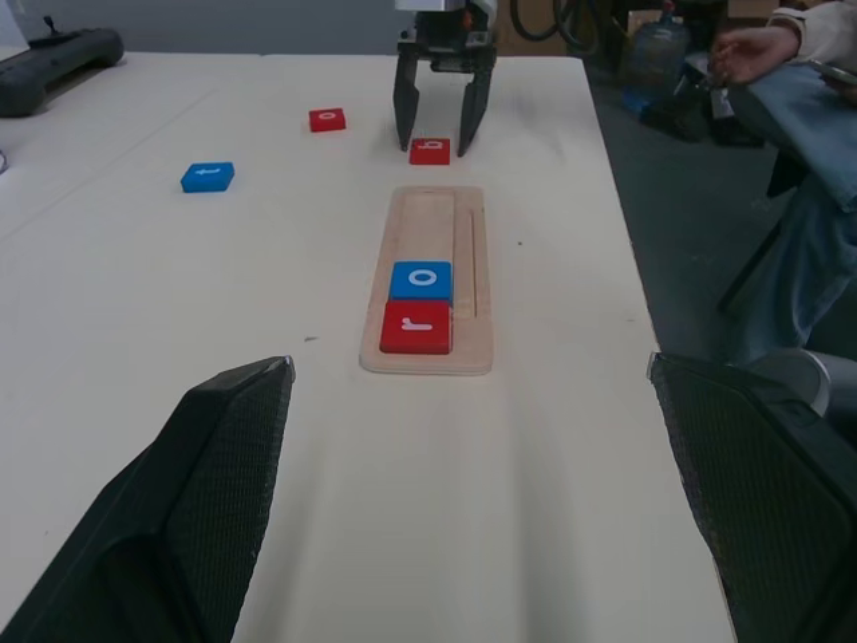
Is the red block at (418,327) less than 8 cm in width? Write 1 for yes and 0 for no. 1
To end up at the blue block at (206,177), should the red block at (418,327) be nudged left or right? Left.
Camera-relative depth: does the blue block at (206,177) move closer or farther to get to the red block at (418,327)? Closer.
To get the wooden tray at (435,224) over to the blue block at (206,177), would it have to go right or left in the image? Left.
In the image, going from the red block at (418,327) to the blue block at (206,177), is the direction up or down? Up.
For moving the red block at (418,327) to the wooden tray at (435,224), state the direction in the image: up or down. Up.
